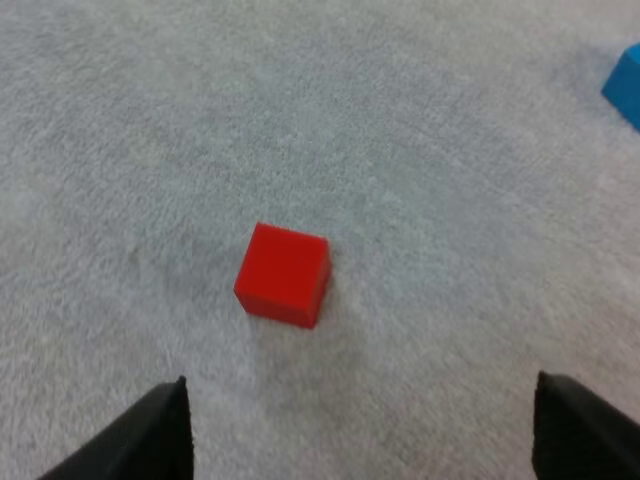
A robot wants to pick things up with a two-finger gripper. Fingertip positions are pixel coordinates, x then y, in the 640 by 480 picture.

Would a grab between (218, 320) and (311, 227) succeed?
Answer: Yes

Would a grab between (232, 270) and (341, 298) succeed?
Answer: Yes

